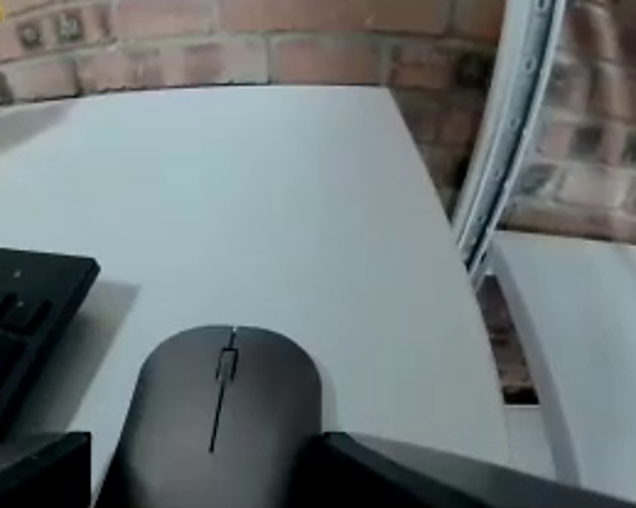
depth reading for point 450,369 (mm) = 151
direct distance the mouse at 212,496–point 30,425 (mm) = 86
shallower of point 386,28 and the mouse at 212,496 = mouse at 212,496
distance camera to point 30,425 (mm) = 103
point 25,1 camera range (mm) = 297
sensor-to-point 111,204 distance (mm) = 212
